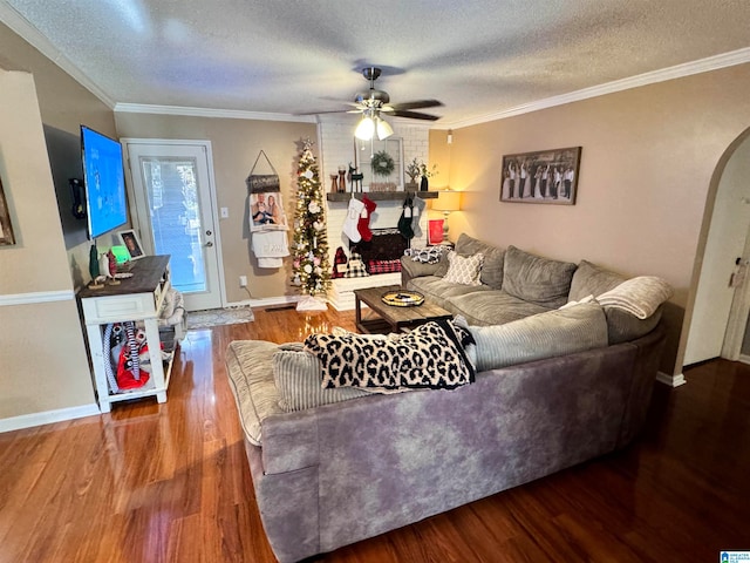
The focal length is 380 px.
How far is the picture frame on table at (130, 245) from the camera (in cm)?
391.8
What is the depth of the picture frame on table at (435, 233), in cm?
560.9
